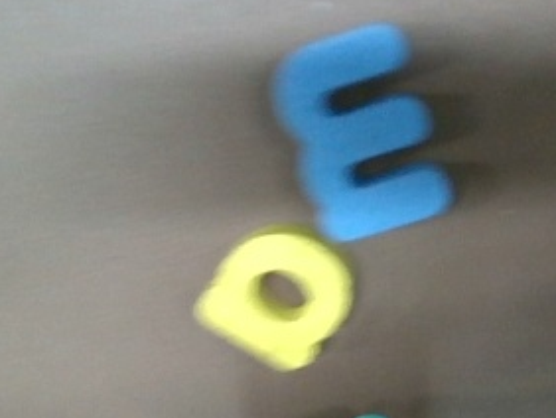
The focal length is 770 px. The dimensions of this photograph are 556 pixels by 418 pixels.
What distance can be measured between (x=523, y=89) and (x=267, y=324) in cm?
6.6

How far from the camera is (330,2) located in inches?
5.37

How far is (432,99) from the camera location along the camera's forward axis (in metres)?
0.139

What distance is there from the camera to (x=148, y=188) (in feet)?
0.492

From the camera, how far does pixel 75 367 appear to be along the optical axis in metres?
0.163

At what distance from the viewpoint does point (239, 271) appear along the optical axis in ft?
0.479

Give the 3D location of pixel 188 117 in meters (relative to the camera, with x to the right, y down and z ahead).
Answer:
(-0.016, -0.017, 0.145)

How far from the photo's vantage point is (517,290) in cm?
14.8

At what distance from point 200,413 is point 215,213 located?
1.74 inches

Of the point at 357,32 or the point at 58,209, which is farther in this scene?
the point at 58,209

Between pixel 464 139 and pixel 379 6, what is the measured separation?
0.029 meters

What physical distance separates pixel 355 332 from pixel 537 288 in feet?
0.123

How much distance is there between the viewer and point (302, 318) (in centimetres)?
14.8

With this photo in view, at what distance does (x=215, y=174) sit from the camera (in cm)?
14.8

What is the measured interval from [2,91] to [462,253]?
0.091 m

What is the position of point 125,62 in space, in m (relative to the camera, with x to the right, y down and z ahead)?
(-0.027, -0.027, 0.143)

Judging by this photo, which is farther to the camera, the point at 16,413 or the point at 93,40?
the point at 16,413

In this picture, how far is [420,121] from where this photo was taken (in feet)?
0.438

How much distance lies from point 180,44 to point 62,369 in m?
0.072

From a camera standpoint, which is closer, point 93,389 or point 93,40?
point 93,40

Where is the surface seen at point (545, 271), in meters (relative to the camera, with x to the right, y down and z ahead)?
(0.053, 0.012, 0.147)
